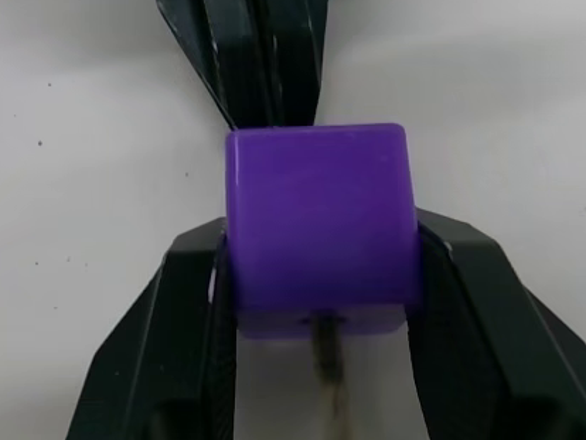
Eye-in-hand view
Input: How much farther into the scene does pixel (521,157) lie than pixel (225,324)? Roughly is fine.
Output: approximately 48 mm
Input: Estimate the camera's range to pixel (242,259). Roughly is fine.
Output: approximately 79 mm
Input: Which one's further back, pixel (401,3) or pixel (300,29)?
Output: pixel (401,3)
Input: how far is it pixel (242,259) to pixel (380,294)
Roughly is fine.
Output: approximately 20 mm
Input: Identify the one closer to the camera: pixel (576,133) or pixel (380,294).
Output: pixel (380,294)
